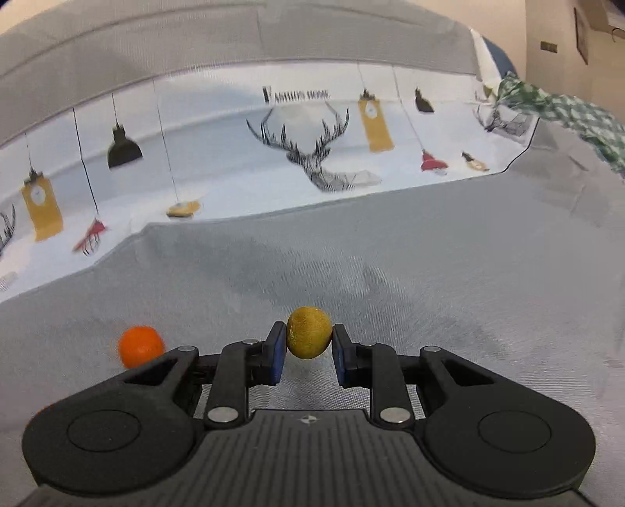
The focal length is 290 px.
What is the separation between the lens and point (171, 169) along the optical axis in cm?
38.4

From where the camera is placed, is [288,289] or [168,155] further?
[168,155]

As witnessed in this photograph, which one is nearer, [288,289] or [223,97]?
[288,289]

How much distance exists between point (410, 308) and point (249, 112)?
37.0 centimetres

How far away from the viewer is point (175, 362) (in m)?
0.081

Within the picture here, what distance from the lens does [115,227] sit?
32.4cm

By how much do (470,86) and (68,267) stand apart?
3.071 ft

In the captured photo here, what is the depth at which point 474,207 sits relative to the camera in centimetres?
37.7

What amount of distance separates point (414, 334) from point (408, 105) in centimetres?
52.3

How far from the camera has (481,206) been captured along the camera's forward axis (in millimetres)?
378

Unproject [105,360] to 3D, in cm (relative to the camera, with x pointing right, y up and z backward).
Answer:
(-15.6, -7.6, -17.4)

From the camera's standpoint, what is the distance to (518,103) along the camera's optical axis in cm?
57.1

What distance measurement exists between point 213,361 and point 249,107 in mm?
416

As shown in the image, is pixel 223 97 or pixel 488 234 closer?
pixel 488 234

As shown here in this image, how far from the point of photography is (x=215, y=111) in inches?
14.97

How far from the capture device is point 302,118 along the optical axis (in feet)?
1.442

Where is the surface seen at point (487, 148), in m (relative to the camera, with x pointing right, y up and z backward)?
(0.442, 0.284, -0.594)
